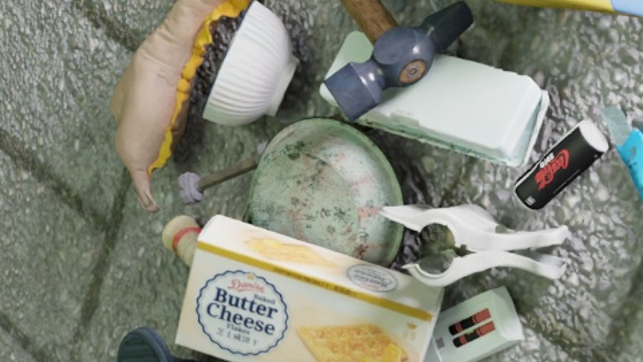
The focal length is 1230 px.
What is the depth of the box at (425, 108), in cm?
100.4
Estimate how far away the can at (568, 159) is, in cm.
98.2
